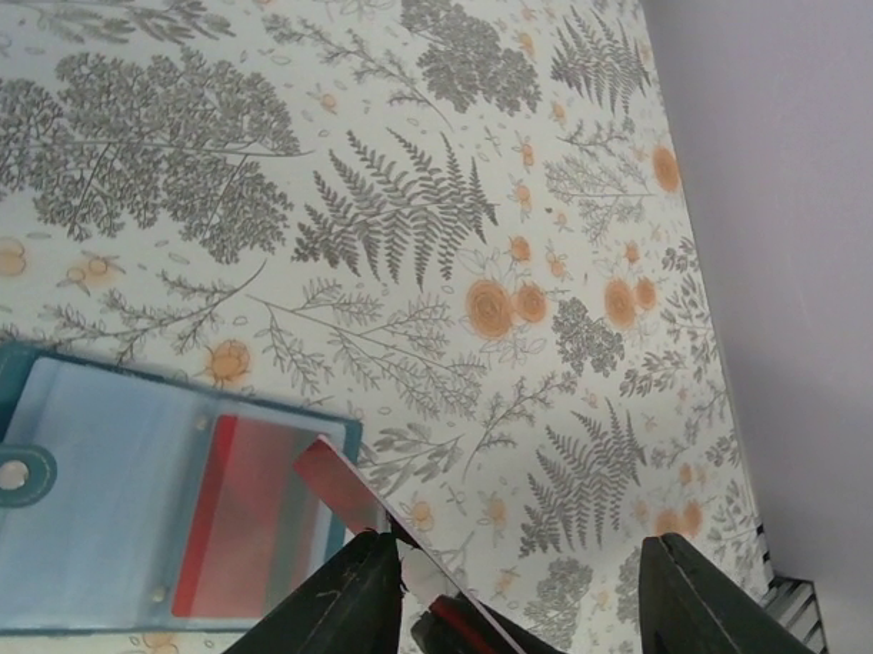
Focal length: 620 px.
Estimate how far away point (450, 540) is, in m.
0.365
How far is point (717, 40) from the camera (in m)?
0.649
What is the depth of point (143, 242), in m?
0.276
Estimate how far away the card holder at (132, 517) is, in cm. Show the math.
Physical size ≈ 10.4 cm
Edge pixels: (131, 373), (131, 630)
Size in the image = 630 - 373 = 257 px
Distance = focal length × physical size / size in the image = 620 × 10.4 / 257 = 25.1 cm
